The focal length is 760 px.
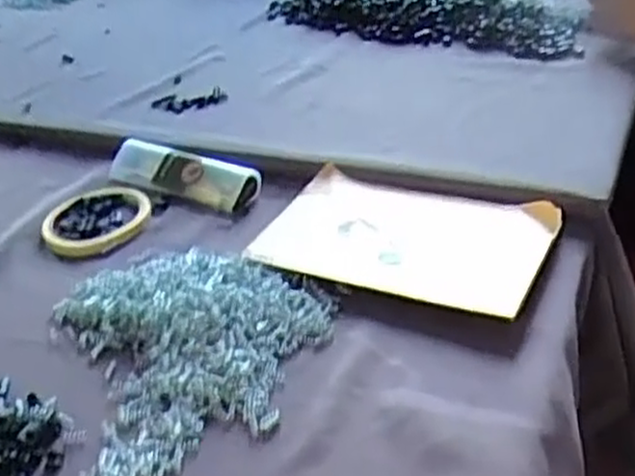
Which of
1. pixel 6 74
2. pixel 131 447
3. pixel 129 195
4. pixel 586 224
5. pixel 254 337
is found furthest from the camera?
pixel 6 74

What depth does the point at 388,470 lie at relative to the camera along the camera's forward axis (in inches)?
16.33

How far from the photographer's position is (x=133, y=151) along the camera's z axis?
2.447 feet

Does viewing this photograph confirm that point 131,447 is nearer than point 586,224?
Yes

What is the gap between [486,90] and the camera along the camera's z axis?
0.841 m

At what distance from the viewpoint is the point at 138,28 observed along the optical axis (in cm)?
136.0

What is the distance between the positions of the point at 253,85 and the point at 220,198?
9.56 inches

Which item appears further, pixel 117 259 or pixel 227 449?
pixel 117 259

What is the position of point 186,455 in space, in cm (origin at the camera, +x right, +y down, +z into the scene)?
(-7.4, 12.2, 43.0)

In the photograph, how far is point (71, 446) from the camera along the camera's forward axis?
17.44 inches

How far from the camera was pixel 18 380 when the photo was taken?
502mm

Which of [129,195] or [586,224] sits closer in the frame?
[586,224]

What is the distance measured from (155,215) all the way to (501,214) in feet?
0.981

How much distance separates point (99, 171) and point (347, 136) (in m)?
0.267

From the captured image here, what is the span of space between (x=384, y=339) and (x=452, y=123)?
1.295 feet

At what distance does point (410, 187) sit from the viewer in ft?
2.178

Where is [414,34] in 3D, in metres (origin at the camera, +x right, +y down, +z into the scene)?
(0.128, -0.269, 1.001)

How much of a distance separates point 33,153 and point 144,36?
0.599 metres

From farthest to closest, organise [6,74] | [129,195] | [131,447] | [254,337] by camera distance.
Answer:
[6,74], [129,195], [254,337], [131,447]

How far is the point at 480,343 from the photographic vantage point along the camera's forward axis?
0.495 meters

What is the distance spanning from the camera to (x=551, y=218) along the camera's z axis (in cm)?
59.5

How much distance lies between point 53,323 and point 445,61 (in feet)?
1.947

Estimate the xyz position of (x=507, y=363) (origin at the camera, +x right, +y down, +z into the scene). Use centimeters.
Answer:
(11.9, 7.9, 47.8)
